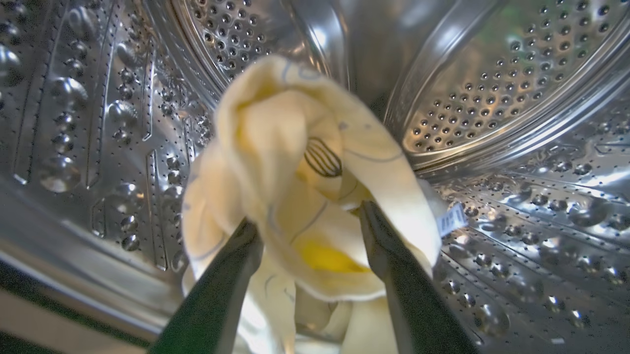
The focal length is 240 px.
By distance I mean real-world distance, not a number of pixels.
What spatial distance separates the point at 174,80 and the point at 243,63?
86 mm

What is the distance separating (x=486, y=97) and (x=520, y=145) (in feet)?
0.246

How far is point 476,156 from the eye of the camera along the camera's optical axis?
1.061 feet

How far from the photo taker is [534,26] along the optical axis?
232 mm

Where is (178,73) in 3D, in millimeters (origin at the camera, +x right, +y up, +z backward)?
(-167, 122, -294)

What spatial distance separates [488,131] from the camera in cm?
30.8

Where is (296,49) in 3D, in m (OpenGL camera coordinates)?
(-0.022, 0.149, -0.294)

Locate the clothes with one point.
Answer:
[291, 132]

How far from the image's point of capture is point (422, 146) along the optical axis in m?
0.342

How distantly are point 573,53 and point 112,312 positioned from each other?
42.9cm

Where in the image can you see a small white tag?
(452,219)

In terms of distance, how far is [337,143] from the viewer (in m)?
0.120

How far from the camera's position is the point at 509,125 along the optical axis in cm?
29.5

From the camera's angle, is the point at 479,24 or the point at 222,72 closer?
the point at 479,24

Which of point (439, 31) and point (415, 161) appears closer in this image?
point (439, 31)

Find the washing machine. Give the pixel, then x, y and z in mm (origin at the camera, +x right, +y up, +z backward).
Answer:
(491,88), at (209, 98, -280)

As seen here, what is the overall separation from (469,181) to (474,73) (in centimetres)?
13.5

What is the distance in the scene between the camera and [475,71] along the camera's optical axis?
0.889 feet

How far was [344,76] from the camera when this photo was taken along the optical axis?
29.6cm

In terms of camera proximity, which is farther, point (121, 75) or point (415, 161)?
point (415, 161)
